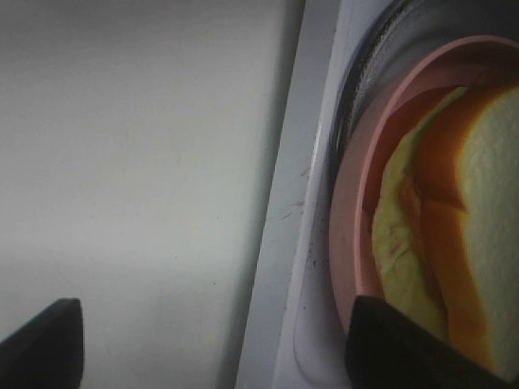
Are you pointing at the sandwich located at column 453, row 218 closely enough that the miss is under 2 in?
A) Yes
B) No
B) No
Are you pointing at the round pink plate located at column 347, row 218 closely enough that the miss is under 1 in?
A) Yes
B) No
B) No
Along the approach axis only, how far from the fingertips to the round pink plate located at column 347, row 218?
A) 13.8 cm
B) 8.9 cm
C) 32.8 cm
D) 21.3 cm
B) 8.9 cm
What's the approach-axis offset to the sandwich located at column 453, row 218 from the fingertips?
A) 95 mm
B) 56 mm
A) 95 mm
